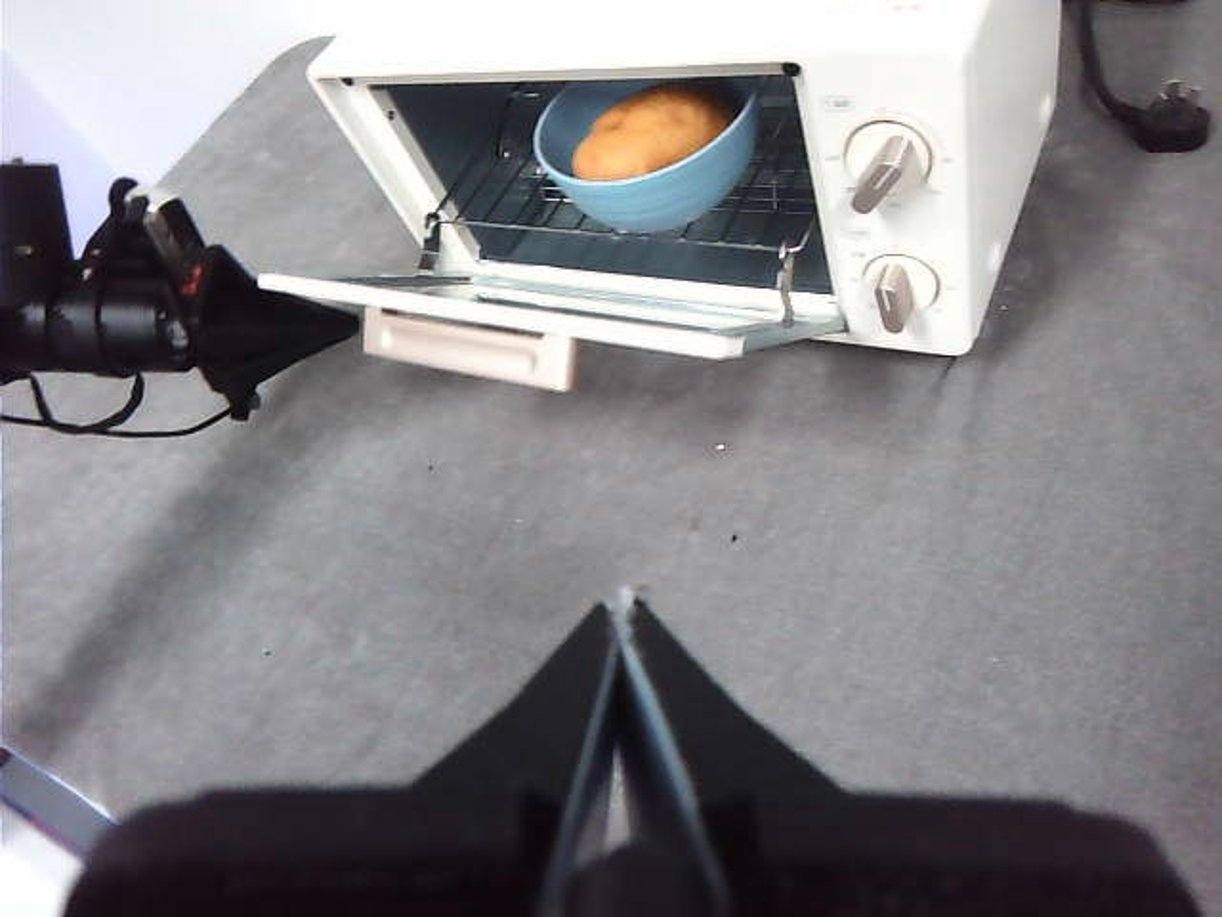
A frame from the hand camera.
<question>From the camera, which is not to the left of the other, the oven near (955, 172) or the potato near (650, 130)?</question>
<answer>The oven</answer>
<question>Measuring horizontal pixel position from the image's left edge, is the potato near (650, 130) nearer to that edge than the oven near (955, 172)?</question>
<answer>Yes</answer>
